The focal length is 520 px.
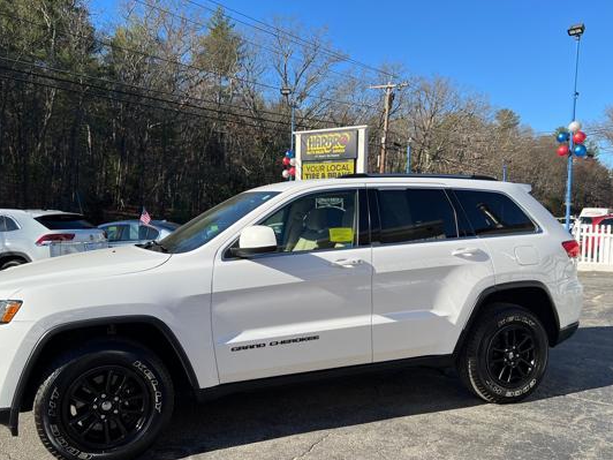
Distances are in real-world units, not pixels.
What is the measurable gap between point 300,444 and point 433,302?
1.45 m

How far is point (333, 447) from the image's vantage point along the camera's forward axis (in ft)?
11.6

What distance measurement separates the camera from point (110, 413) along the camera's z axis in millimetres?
3200

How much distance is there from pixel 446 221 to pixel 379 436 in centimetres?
174

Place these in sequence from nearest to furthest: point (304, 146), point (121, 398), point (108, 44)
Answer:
point (121, 398) < point (304, 146) < point (108, 44)

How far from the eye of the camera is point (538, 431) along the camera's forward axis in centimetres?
385

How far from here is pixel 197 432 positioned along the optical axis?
374cm

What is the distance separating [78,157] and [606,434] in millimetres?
32084

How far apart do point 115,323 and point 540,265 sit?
3398 mm

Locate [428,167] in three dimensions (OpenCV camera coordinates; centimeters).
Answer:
(1377, -705, 5930)

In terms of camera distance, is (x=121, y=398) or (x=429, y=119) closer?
(x=121, y=398)

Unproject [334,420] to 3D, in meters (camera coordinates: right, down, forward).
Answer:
(0.22, 1.47, 3.98)

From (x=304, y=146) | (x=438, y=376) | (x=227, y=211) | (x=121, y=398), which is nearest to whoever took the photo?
(x=121, y=398)

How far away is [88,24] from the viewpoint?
90.4ft

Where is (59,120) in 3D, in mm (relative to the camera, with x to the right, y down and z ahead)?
(-13926, -6166, 28869)

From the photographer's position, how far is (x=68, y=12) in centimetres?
2691

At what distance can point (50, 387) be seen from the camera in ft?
9.99

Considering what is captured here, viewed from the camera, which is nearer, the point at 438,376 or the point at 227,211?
the point at 227,211

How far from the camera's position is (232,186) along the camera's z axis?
40.0 metres

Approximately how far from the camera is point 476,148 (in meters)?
60.0

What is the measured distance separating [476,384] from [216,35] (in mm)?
37649

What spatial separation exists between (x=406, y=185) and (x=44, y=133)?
28.8m
